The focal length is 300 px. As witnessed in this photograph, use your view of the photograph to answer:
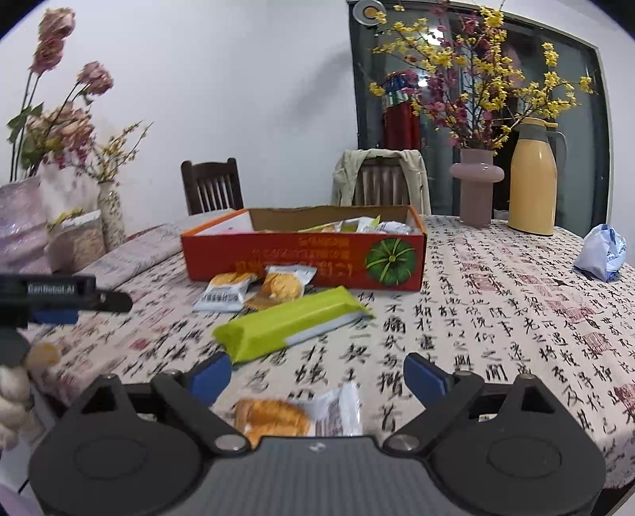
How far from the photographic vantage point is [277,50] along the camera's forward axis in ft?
5.38

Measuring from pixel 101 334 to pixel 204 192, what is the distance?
103.8 cm

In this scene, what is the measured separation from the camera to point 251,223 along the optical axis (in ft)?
1.92

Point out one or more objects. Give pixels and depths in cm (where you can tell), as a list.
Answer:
- dark wooden chair [212, 184]: 122.6 cm
- dark glass door [440, 168]
- white wall [237, 79]: 133.1 cm
- table [516, 317]: 26.4 cm

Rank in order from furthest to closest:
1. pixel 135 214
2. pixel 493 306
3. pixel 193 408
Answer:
1. pixel 135 214
2. pixel 493 306
3. pixel 193 408

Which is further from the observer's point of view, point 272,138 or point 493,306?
point 272,138

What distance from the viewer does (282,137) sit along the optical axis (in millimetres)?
1898

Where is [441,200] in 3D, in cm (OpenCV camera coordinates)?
(97.5, -68.5, 213.6)

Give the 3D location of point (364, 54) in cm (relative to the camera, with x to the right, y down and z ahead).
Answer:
(34.6, -177.3, 171.9)

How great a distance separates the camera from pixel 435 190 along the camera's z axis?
7.018 feet

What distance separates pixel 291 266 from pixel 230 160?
1.24m

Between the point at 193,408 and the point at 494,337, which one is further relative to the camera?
the point at 494,337

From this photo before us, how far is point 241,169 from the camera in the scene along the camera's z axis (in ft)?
4.89

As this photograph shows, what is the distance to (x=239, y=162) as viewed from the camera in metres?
1.48

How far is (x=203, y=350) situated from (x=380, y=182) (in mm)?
1467

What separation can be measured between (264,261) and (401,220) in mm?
284

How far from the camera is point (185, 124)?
1.01 meters

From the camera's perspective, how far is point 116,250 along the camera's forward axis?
0.56m
